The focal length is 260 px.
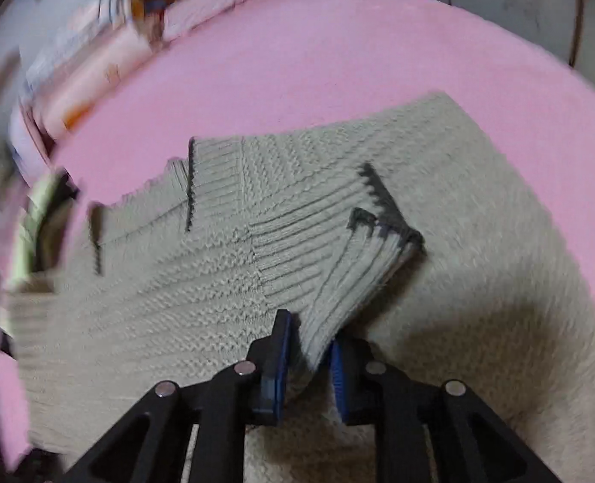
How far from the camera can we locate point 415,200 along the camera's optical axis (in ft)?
0.370

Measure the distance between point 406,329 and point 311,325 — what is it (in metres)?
0.039

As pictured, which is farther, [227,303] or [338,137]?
[338,137]

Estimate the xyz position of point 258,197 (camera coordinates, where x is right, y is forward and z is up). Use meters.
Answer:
(-0.025, 0.162, 0.028)

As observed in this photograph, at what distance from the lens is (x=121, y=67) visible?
2.185 feet

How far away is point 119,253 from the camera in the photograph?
0.649 feet

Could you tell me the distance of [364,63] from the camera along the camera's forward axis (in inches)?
8.72

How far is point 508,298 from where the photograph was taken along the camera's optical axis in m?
0.080

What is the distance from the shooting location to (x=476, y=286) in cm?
8.8

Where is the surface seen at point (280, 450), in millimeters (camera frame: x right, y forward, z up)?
(-9, 90, -93)

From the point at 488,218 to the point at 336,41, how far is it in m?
0.316

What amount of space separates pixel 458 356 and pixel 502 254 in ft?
0.154

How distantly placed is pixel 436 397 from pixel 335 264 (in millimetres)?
69

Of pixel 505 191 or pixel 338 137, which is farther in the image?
pixel 338 137

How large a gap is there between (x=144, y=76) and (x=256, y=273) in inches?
33.70

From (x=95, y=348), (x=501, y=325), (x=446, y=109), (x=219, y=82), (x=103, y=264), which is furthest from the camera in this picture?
(x=219, y=82)

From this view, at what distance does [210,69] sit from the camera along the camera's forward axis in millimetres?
365

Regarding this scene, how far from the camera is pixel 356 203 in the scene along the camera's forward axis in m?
0.126

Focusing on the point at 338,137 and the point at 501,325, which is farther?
the point at 338,137

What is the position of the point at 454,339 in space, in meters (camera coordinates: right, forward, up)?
(0.062, 0.085, -0.039)

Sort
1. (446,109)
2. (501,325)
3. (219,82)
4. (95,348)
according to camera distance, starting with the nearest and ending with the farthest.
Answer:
(501,325) < (446,109) < (95,348) < (219,82)

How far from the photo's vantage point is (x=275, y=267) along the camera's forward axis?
0.433ft

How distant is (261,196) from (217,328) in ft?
0.273
